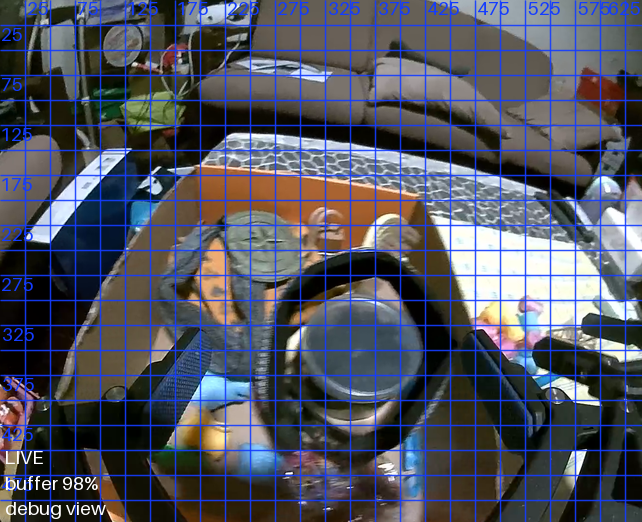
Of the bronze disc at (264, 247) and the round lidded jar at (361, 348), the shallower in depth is the round lidded jar.
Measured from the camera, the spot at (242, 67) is thirty-six inches away.
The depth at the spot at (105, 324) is six inches.
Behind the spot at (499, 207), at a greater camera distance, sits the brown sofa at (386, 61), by seventeen inches.
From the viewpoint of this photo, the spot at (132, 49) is thirty-seven inches away.
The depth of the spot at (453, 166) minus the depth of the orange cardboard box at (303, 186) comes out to twelve inches.
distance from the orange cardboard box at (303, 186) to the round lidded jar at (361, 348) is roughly six inches
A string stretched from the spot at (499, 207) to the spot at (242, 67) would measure thirty-nine inches.
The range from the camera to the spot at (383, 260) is eight inches.
